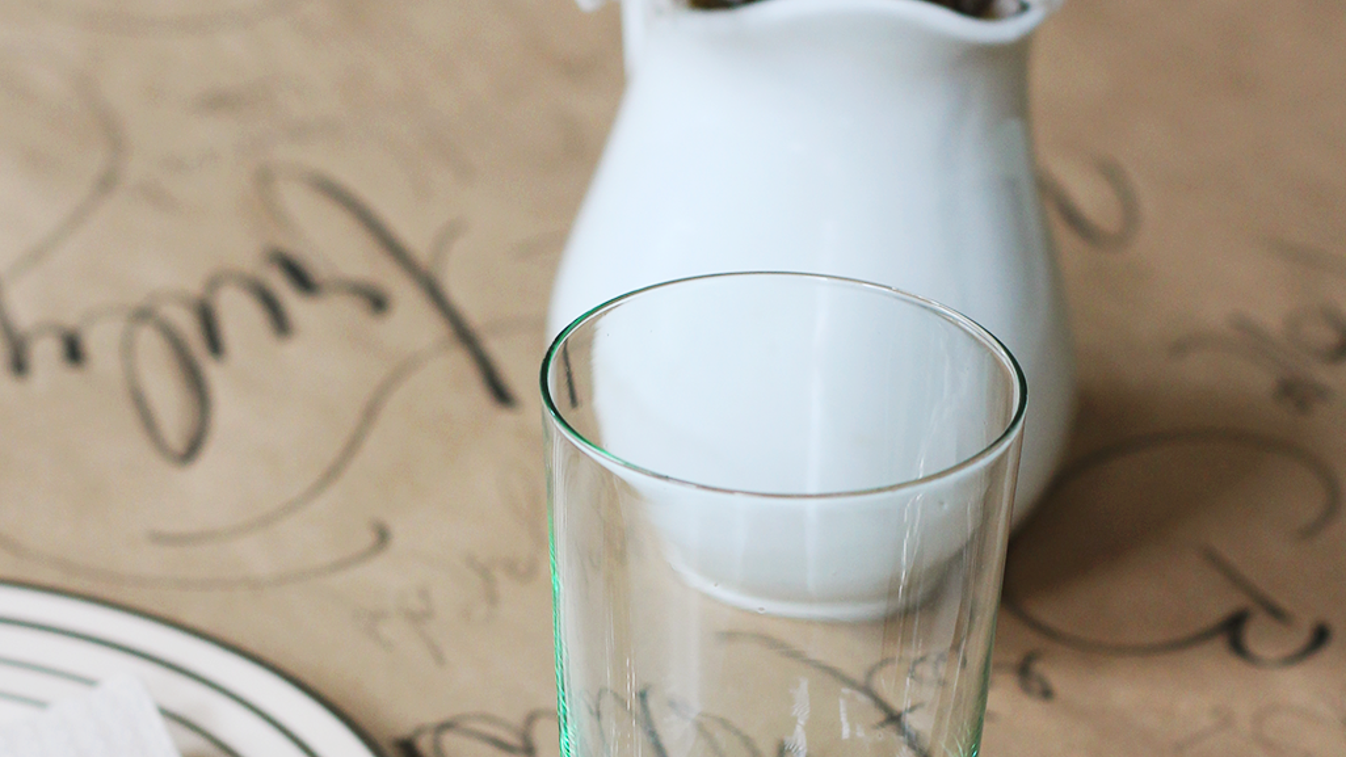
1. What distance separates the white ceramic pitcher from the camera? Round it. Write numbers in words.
sixty-six centimetres
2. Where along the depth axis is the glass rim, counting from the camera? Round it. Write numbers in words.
forty-eight centimetres
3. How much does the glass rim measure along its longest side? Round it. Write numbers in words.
eight centimetres
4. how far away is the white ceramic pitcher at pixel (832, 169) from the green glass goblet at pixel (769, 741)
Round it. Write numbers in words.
sixteen centimetres
